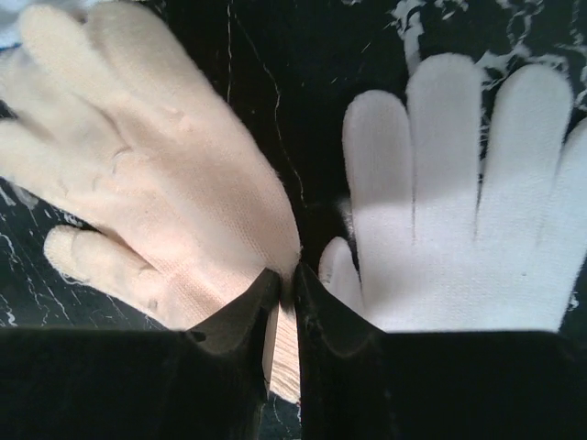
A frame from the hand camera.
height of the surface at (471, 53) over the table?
Its height is 0 millimetres.
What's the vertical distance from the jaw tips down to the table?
The tips are 40 millimetres up.
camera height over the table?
It's 166 millimetres up.
